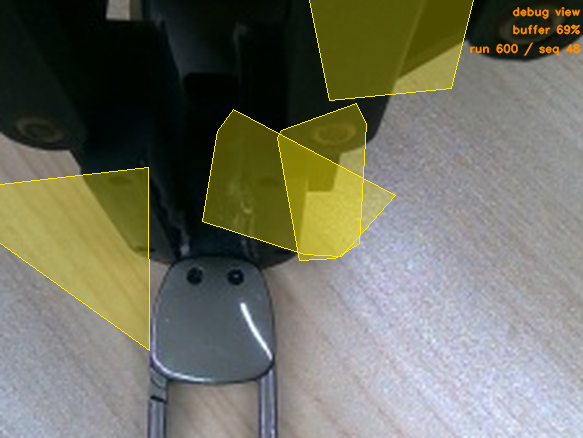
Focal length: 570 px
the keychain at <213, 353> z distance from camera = 8 cm
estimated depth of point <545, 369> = 10 cm
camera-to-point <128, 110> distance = 7 cm
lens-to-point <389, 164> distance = 11 cm
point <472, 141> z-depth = 12 cm
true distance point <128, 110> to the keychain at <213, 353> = 4 cm
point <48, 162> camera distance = 11 cm
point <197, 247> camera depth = 8 cm
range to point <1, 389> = 10 cm
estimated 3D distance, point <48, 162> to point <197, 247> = 5 cm
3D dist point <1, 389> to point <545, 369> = 10 cm
